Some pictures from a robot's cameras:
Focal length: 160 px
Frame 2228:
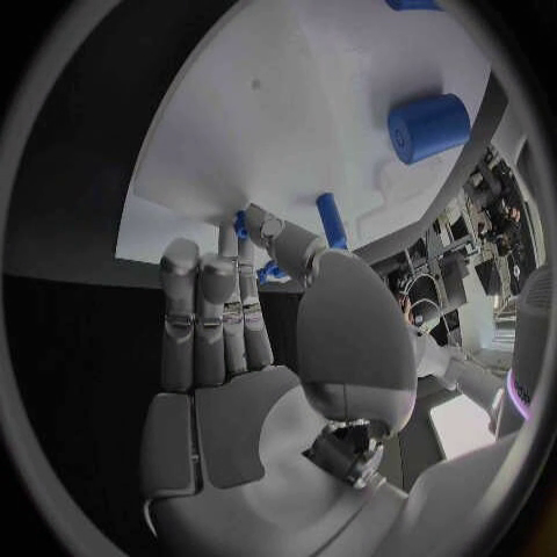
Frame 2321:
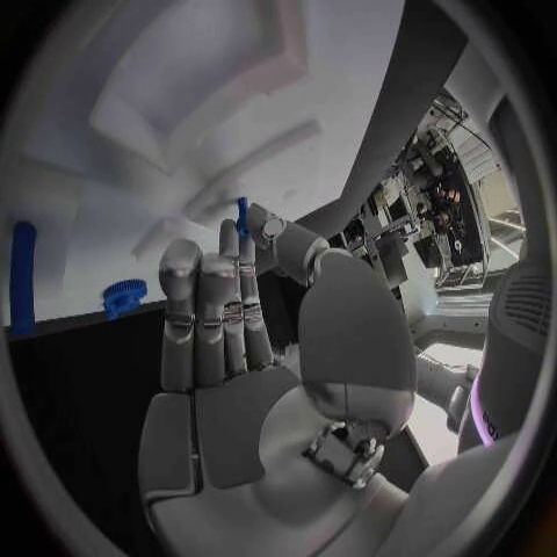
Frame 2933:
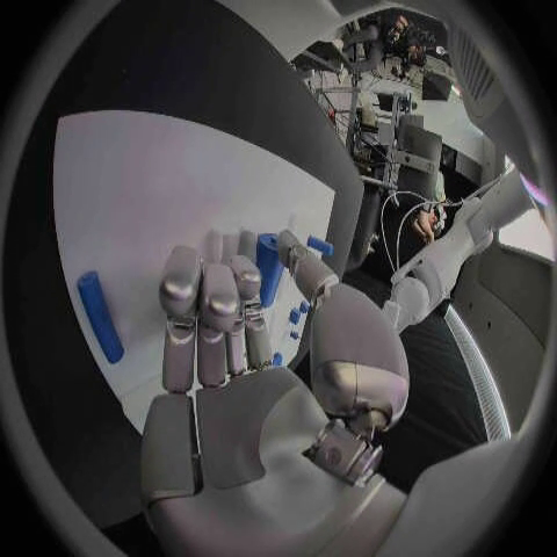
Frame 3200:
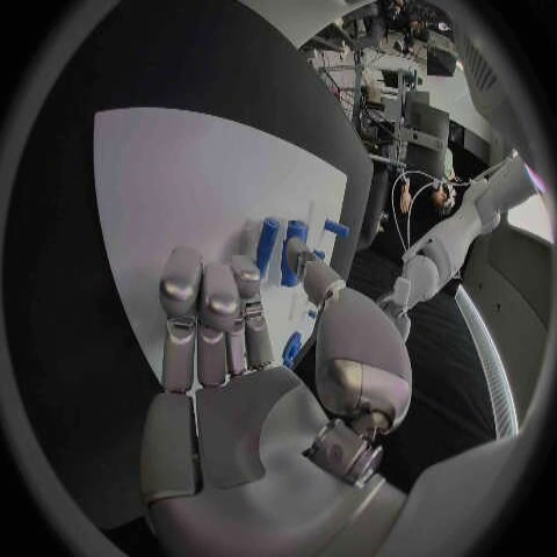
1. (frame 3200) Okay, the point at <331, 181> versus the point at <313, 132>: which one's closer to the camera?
The point at <313, 132>
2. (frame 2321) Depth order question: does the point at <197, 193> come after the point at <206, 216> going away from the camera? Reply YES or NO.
NO
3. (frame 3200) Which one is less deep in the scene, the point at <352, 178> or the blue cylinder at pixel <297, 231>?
The blue cylinder at pixel <297, 231>
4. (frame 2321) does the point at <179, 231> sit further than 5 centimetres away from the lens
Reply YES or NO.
YES
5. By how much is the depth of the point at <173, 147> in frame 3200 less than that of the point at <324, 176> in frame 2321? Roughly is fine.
8 centimetres
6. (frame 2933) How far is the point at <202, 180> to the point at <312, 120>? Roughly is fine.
Around 17 centimetres
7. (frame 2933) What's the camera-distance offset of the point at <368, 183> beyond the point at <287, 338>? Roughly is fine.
Around 71 centimetres
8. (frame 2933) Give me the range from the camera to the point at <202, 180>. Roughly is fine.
Around 10 centimetres
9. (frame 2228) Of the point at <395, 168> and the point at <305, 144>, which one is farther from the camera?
The point at <395, 168>
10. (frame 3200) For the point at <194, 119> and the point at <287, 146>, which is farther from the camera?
The point at <287, 146>
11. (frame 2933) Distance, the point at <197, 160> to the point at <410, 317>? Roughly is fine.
Around 40 centimetres
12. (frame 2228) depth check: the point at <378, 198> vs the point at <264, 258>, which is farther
The point at <264, 258>
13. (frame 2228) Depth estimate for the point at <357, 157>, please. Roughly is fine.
Around 10 centimetres
